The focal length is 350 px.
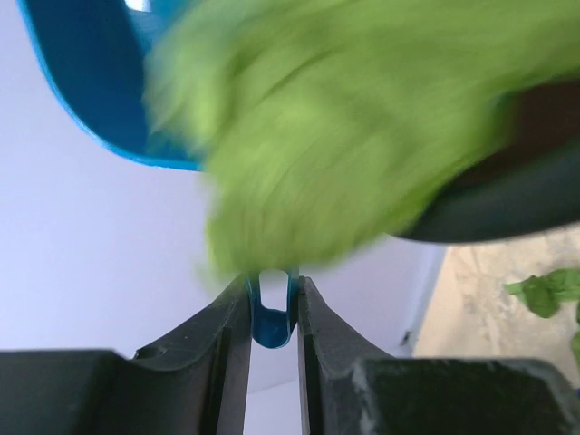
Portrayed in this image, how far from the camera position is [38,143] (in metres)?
0.28

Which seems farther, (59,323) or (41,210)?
(59,323)

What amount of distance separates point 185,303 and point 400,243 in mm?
290

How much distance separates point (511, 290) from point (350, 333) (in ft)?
0.98

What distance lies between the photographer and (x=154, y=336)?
46.7 cm

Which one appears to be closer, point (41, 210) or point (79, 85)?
point (79, 85)

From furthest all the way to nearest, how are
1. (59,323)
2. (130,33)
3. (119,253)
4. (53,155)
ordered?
(59,323), (119,253), (53,155), (130,33)

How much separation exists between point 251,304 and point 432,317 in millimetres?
470

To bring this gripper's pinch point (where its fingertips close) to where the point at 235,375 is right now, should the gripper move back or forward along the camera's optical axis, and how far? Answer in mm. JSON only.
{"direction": "back", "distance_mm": 55}

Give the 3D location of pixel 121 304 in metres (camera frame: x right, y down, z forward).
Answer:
(-0.208, 0.101, 0.419)

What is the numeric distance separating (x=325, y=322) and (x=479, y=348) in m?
0.43

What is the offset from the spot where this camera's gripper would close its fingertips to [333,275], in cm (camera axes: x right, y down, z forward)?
(6.0, 5.0, 33.6)

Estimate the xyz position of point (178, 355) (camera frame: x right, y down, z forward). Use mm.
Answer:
(-22, 25, 65)

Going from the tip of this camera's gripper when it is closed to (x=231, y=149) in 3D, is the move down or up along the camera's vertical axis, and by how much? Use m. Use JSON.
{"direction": "up", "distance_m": 0.043}

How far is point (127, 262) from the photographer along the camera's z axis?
379mm

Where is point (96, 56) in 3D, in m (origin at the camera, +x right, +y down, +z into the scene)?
(-0.062, -0.051, 0.108)

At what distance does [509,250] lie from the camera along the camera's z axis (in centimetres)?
35.4

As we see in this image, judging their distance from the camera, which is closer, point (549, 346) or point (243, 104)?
point (243, 104)

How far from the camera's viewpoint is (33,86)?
258mm

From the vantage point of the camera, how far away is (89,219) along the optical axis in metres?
0.34

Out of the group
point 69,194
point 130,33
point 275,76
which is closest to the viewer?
point 275,76

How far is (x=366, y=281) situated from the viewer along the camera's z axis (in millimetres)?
515

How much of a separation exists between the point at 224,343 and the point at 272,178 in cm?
4.1

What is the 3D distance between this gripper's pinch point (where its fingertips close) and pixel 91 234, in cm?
28.0

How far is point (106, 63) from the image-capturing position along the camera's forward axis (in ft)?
0.36

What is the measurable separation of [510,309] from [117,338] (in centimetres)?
47.3

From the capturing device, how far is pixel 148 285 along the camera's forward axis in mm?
405
